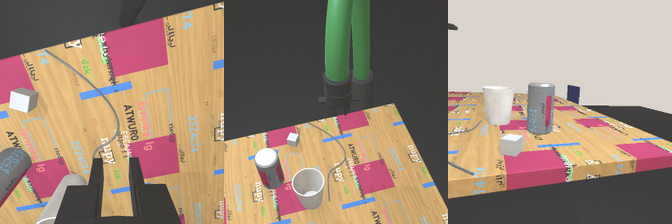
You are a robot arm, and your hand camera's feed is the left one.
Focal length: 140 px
Of the two, the point at (x=1, y=145) and the block at (x=23, y=99), the farther is the point at (x=1, y=145).
Of the two, the point at (x=150, y=69) and the point at (x=221, y=194), the farther is the point at (x=221, y=194).
Of the two, the point at (x=48, y=141) and the point at (x=165, y=75), the farther is the point at (x=48, y=141).
